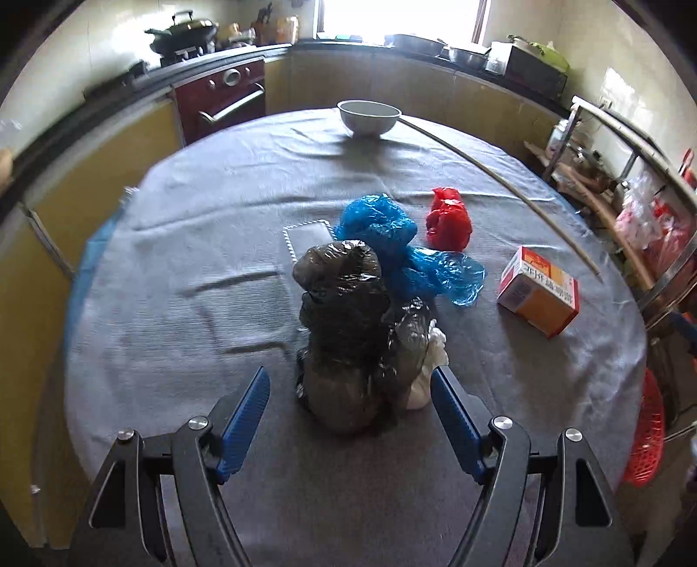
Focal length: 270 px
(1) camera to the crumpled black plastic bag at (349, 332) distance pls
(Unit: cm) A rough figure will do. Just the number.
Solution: 15
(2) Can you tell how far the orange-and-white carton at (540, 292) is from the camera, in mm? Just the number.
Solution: 205
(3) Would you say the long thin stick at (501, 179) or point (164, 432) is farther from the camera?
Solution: long thin stick at (501, 179)
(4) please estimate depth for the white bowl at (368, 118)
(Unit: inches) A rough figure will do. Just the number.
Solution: 15
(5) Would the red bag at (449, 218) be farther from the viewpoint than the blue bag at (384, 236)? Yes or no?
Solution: Yes.
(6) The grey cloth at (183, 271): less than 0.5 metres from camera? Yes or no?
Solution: Yes.
